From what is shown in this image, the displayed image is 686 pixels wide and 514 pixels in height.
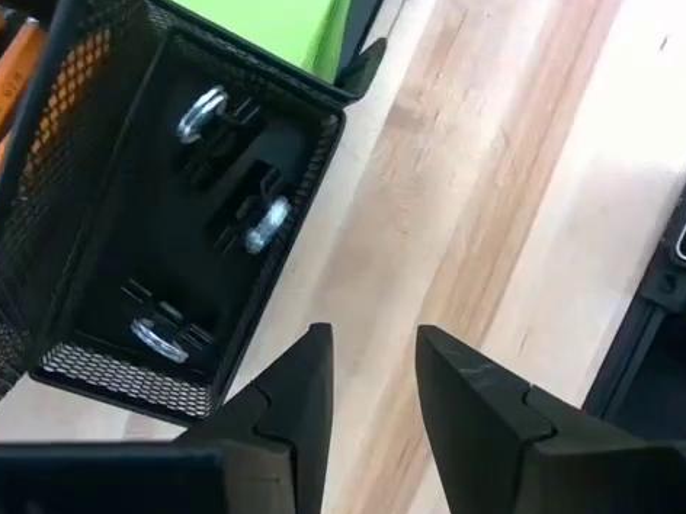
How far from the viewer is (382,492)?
0.20 m

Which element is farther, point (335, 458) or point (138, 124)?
point (335, 458)

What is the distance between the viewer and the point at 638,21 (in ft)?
0.65

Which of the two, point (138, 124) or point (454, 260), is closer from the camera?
point (138, 124)

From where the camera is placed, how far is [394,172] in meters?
0.18

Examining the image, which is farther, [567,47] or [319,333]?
[567,47]

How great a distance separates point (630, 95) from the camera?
0.669ft

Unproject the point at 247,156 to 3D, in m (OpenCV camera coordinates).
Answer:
(-0.034, -0.036, 0.167)

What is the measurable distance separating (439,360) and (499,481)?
0.083 feet

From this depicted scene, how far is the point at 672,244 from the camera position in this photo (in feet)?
0.69

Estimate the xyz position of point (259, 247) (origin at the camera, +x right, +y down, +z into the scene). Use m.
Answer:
(-0.030, -0.003, 0.168)

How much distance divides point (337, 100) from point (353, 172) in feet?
0.12

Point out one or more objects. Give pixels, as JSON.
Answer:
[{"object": "black mesh organizer", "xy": [179, 215]}]

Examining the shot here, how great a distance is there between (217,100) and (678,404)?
255 millimetres

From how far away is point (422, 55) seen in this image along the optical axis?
0.583ft

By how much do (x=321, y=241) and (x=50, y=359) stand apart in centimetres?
9.7

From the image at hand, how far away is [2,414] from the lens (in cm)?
15.9

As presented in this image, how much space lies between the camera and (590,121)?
201mm
